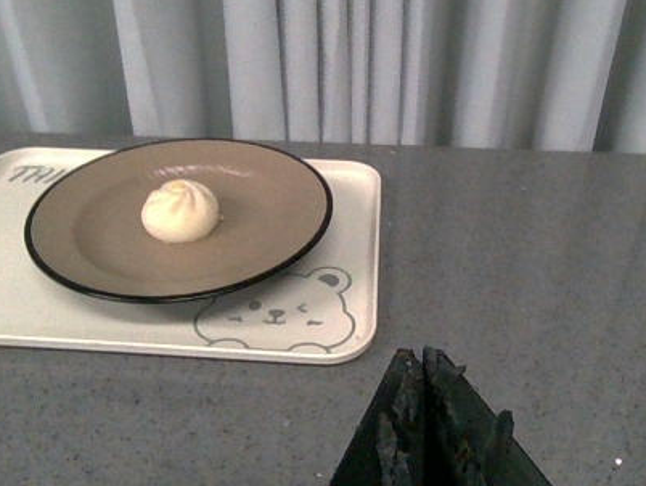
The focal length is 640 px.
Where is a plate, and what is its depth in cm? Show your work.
Location: (85, 238)
Edges: (26, 221), (328, 221)
Apparent span = 328 − 26 = 302 px
True span ≈ 22.0 cm
Distance from the camera = focal length × true span ÷ apparent span = 640 × 22.0 ÷ 302 = 46.6 cm
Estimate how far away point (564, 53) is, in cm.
62.7
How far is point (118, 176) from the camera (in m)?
0.54
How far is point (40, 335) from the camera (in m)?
0.42
